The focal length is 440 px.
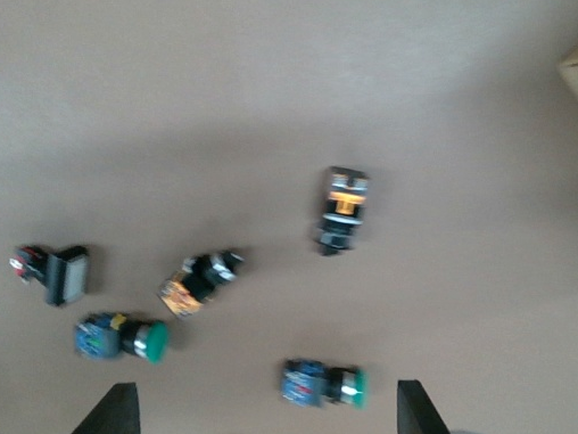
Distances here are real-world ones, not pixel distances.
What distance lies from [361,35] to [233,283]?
0.24 m

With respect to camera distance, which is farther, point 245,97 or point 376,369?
point 376,369

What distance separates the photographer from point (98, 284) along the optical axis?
424mm

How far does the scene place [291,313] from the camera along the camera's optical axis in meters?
0.43

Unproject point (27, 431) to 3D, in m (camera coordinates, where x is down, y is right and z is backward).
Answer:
(0.230, -0.281, -0.469)

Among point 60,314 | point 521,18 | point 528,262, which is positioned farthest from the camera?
point 60,314

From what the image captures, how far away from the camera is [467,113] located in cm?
37.5

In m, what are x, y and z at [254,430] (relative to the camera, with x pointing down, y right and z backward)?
(0.226, -0.037, -0.461)

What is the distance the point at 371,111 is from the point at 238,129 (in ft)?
0.38

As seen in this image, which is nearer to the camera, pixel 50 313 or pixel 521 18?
pixel 521 18

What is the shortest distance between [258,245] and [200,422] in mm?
208

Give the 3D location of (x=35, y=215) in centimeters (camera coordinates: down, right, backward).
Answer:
(-0.1, -23.4, -40.9)

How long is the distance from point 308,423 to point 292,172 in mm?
265

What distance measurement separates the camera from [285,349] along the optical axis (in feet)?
1.43

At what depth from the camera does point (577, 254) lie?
0.40m

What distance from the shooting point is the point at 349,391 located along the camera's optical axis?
417mm

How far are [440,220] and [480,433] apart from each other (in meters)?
0.24

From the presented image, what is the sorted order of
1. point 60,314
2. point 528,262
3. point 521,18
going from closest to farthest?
point 521,18 → point 528,262 → point 60,314

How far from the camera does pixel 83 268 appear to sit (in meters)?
0.41

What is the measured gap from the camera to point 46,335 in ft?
1.44

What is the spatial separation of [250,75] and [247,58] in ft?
0.04

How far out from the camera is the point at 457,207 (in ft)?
1.30

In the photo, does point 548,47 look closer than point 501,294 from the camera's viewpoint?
Yes
